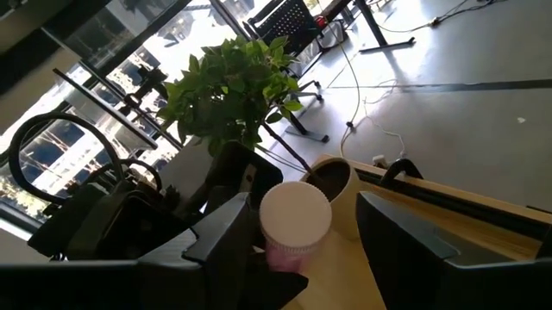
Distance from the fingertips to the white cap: 1 cm.
